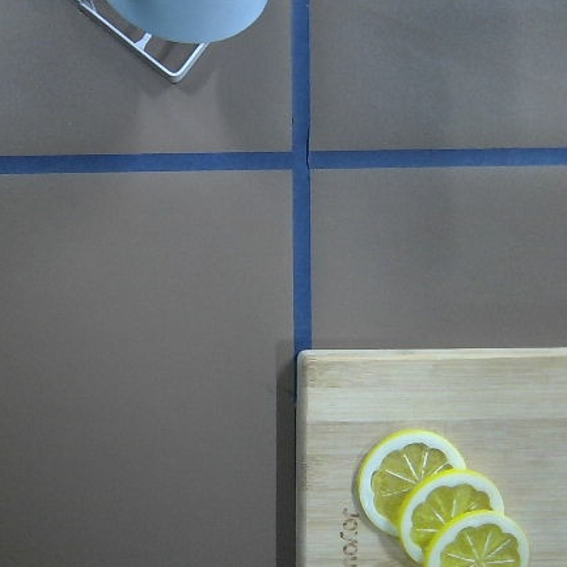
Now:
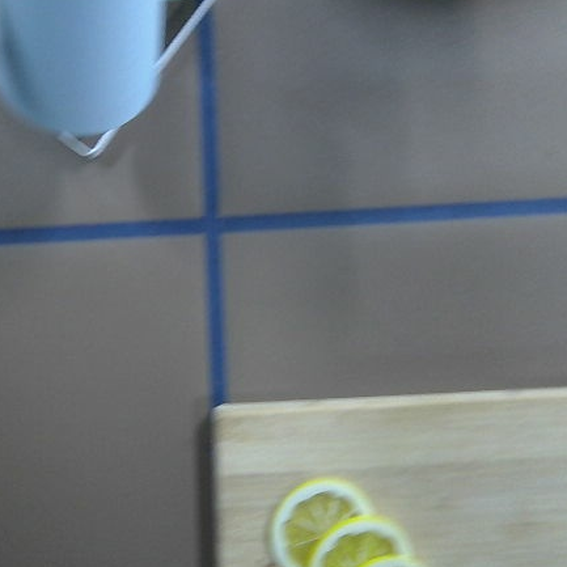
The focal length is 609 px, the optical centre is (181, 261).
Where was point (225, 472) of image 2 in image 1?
[312, 418]
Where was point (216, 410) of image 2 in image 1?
[304, 355]
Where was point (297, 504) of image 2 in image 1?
[388, 454]
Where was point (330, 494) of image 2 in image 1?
[423, 445]
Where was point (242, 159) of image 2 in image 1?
[338, 87]
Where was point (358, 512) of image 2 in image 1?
[451, 465]
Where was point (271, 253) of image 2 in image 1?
[365, 190]
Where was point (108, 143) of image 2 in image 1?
[191, 67]
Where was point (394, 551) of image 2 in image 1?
[488, 506]
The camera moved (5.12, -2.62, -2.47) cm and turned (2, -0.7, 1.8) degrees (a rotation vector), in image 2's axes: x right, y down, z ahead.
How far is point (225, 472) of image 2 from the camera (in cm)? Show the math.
Match in image 1: (312, 418)
Lens distortion: small
Without the rotation = (312, 418) rotated by (-2, 0.7, -1.8) degrees = (326, 437)
Parallax in x = 326 - 225 = 101 px
Pixels from centre = 326 - 181 = 145 px
Depth = (focal length * move right - pixels from centre * move ahead) / parallax = (609 * 5.12 - 145 * (-2.47)) / 101 = (3118.08 - (-358.15)) / 101 = 3476.23 / 101 = 34.4 cm
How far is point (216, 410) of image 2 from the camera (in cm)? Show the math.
Match in image 1: (304, 355)
Lens distortion: small
Without the rotation = (304, 355) rotated by (-2, 0.7, -1.8) degrees = (316, 373)
Parallax in x = 316 - 216 = 100 px
Pixels from centre = 316 - 181 = 135 px
Depth = (focal length * move right - pixels from centre * move ahead) / parallax = (609 * 5.12 - 135 * (-2.47)) / 100 = (3118.08 - (-333.45)) / 100 = 3451.53 / 100 = 34.5 cm
